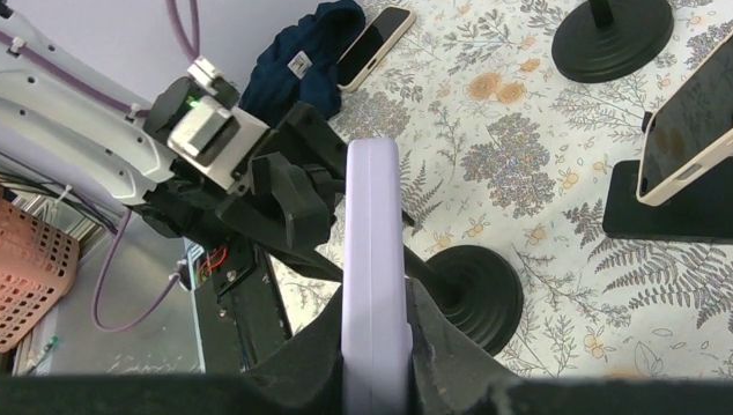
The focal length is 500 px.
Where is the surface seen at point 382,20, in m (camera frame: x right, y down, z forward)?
(0.024, -0.279, 0.756)

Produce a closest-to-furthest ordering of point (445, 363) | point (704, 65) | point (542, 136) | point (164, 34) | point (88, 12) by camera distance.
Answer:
point (445, 363) → point (704, 65) → point (542, 136) → point (88, 12) → point (164, 34)

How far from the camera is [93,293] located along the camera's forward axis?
35.09 inches

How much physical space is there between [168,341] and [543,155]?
53.6 cm

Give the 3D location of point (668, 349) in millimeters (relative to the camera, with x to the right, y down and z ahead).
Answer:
(208, 98, 329)

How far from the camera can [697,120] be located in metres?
0.276

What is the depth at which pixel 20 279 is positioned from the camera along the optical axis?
2.930 feet

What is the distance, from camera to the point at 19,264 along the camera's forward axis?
2.916 ft

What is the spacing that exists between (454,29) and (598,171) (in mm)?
316

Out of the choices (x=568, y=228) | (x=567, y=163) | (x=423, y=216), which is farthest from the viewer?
(x=423, y=216)

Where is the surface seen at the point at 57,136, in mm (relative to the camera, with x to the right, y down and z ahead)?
(-304, -69, 504)

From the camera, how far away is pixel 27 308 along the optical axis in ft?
3.059

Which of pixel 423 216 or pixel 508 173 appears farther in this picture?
pixel 423 216

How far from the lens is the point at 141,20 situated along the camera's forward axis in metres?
0.797

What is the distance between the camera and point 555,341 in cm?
37.8

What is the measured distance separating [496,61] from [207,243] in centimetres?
44.2

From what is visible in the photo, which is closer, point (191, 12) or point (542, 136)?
point (542, 136)

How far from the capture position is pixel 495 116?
536 millimetres

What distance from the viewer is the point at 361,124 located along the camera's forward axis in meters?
0.673

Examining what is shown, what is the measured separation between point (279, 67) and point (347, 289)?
68.8 centimetres

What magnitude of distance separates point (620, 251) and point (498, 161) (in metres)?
0.158

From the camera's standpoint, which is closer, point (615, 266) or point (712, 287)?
point (712, 287)

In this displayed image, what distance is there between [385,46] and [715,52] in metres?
0.492
